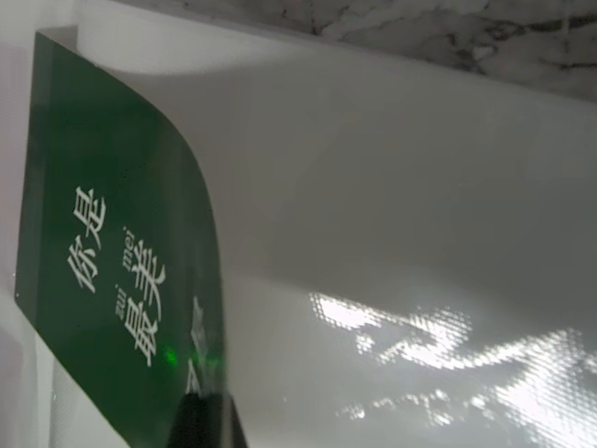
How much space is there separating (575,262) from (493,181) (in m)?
0.022

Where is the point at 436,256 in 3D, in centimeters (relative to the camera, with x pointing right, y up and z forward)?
(3.2, -0.6, 12.2)

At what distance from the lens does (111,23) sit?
0.411 feet

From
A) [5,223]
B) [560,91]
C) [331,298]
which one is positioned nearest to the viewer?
[560,91]

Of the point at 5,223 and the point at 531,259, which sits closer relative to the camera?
the point at 531,259

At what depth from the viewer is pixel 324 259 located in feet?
0.425

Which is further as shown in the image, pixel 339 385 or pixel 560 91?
pixel 339 385

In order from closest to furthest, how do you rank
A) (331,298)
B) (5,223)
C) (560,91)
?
(560,91) < (331,298) < (5,223)

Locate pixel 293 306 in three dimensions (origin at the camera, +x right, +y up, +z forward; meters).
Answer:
(-0.003, -0.021, 0.137)

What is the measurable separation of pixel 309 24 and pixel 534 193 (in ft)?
0.207

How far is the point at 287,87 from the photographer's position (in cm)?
12.0

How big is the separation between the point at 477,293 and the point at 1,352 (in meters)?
0.184

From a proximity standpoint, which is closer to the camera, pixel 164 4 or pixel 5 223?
pixel 164 4

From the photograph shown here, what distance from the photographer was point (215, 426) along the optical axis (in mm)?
85

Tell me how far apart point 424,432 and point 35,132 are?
0.470ft

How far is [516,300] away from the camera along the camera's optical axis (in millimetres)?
120

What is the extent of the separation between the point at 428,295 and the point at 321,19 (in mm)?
69

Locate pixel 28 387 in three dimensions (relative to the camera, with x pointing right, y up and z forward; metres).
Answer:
(-0.114, -0.064, 0.188)

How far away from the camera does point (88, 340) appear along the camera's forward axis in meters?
0.145

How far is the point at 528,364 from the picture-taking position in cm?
12.4

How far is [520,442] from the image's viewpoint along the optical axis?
130 millimetres

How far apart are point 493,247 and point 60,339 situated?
135 mm

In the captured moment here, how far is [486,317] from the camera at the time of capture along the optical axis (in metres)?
0.123
